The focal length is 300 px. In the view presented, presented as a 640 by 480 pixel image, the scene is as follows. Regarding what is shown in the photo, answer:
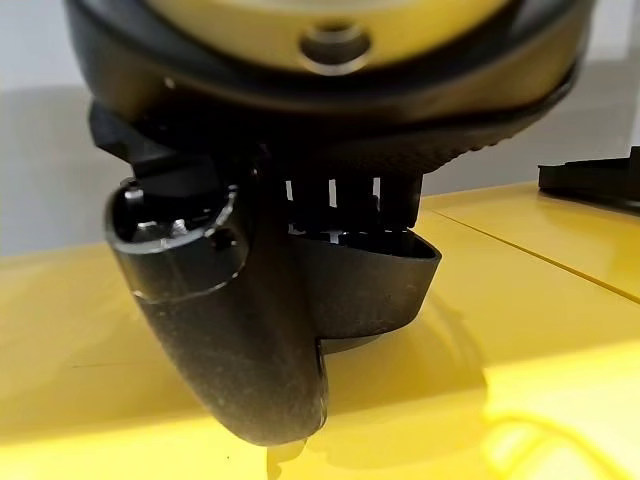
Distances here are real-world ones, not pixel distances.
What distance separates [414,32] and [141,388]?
0.514 feet

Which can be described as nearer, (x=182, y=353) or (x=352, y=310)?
(x=182, y=353)

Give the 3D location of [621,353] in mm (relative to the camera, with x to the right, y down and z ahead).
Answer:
(115, 39, 113)

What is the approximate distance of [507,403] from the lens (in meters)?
0.101

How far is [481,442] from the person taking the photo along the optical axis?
90 millimetres

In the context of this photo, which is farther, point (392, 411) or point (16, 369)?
point (16, 369)

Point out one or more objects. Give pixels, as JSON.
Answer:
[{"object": "black rimmed wall", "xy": [370, 280]}]

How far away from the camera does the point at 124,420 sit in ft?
0.384

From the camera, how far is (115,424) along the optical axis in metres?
0.116

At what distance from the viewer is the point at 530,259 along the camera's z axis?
0.634ft

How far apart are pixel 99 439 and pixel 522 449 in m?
0.142

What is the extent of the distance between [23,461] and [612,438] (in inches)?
7.62

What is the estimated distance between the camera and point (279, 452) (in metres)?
0.094

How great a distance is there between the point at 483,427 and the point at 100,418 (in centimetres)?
14.1

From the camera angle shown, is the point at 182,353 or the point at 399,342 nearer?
the point at 182,353

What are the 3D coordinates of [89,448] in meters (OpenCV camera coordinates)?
(-0.082, 0.071, 0.107)

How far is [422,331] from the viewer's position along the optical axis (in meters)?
0.138

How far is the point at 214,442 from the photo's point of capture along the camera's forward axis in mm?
101
